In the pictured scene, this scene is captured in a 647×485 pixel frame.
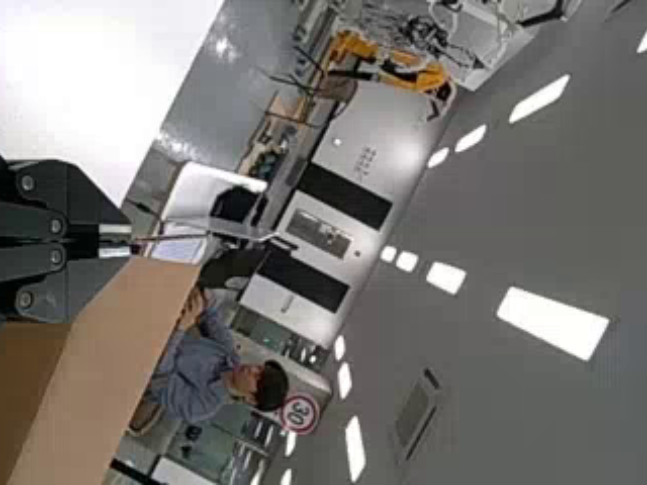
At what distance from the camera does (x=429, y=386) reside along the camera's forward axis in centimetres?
419.6

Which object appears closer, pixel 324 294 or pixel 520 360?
pixel 520 360

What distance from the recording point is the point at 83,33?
1.203 ft

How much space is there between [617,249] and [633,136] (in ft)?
3.247

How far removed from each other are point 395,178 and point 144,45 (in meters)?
10.347

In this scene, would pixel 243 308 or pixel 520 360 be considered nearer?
pixel 520 360

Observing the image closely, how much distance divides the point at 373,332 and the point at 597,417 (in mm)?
5383

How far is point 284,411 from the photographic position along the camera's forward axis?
15.748 feet

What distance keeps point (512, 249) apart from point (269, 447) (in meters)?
9.096

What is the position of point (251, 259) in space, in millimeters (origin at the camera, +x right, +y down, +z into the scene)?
(-281, 67, 1695)

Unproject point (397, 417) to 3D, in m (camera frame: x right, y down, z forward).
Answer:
(0.771, 1.844, 4.633)

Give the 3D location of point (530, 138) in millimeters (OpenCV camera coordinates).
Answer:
(2350, -1186, 5044)

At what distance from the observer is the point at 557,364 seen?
8.833 ft

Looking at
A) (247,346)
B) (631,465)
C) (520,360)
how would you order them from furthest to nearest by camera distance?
(247,346) → (520,360) → (631,465)

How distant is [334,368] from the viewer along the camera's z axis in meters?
9.142

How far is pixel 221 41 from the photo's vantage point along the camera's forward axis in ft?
8.830

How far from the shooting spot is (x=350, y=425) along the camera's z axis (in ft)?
19.619

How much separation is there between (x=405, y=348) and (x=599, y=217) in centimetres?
303.4

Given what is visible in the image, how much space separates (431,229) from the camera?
7289 mm

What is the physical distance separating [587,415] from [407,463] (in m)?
2.050

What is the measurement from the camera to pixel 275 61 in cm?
388.0

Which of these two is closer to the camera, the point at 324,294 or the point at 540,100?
the point at 540,100

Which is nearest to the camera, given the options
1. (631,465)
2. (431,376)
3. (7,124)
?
(7,124)
